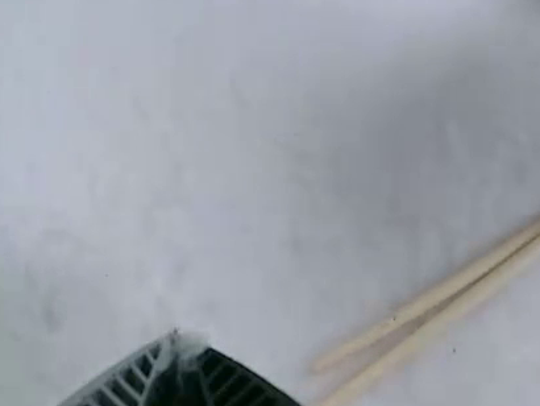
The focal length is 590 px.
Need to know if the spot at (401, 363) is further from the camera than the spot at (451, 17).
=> No
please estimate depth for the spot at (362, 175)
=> Around 211 mm
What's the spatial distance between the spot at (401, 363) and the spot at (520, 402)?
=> Around 37 mm
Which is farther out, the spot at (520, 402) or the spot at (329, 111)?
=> The spot at (329, 111)
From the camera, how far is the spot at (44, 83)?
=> Around 224 mm
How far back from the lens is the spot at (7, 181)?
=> Around 213 mm
